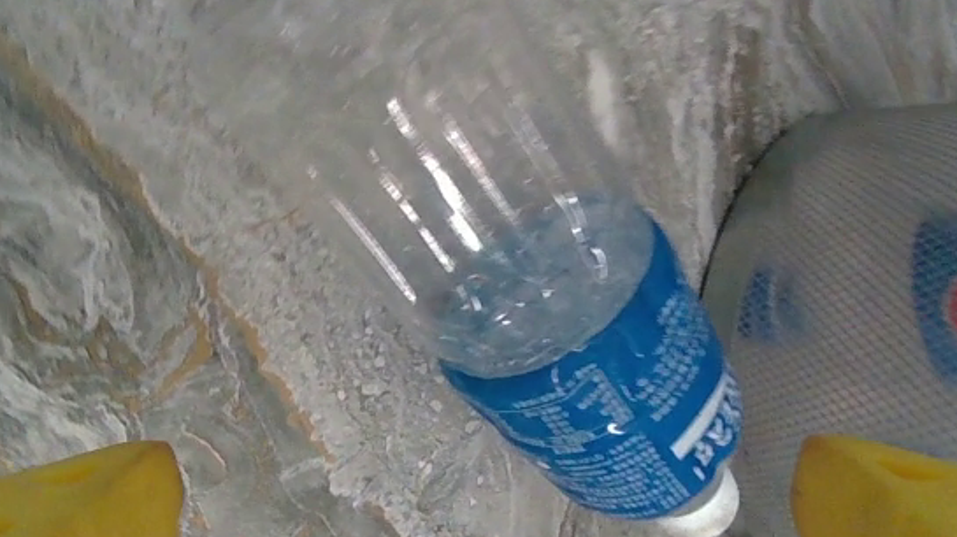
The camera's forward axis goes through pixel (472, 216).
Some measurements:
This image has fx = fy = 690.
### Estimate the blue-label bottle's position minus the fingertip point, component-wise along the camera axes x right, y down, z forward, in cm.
[2.7, 0.1, 6.5]

